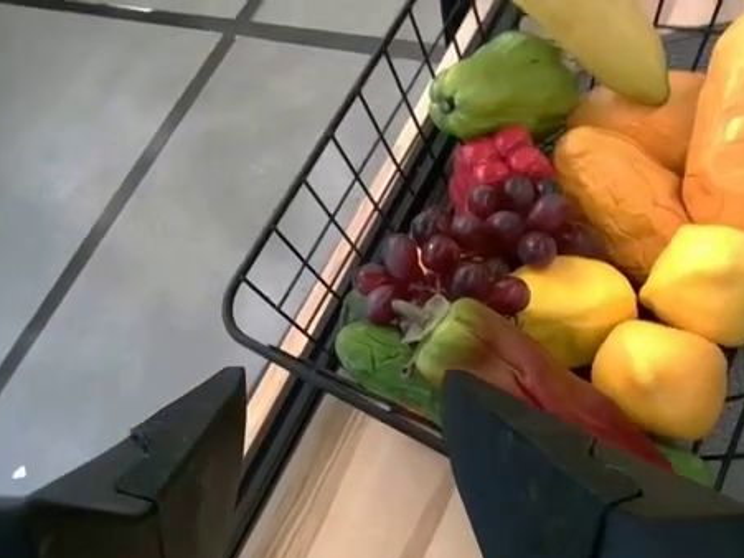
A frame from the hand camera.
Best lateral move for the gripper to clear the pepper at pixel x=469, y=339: left.
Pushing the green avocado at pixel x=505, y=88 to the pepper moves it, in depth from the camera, closer
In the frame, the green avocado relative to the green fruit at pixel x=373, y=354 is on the right.
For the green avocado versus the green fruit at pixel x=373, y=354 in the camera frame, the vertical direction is up.
